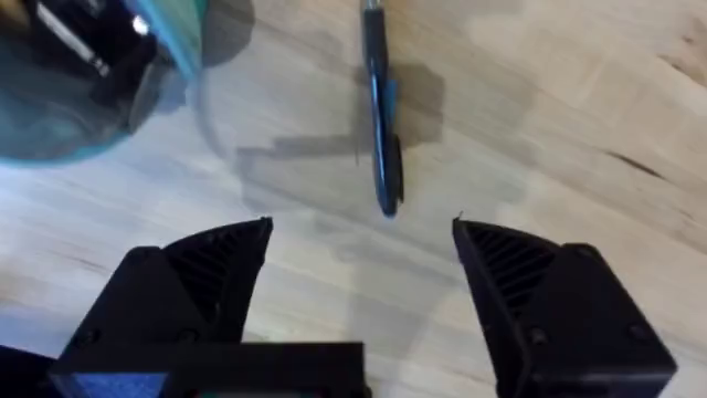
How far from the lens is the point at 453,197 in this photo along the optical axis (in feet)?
0.922

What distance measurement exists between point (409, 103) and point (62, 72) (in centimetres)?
18.1

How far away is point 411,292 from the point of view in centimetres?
32.2

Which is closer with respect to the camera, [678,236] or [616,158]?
[616,158]

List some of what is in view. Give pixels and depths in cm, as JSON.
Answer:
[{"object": "bag", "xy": [76, 76], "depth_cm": 19.8}, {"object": "thin dark pen", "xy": [379, 105], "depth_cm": 23.6}]

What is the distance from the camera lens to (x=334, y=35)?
225 millimetres

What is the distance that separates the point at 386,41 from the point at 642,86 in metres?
0.164

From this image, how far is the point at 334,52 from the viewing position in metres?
0.229

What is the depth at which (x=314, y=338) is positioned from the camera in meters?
0.342

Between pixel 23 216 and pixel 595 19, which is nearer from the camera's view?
pixel 595 19

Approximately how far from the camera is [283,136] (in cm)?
25.1

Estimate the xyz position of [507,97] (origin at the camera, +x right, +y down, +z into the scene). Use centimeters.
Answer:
(9.2, -5.9, 24.9)

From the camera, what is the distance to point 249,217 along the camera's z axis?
0.912 ft

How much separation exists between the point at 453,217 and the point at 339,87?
12.3 centimetres

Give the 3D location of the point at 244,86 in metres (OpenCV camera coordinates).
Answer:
(-0.066, -0.062, 0.234)

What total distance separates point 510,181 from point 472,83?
7.7 centimetres

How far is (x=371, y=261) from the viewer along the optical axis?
30.4 centimetres

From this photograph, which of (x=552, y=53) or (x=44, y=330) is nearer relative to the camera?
(x=552, y=53)
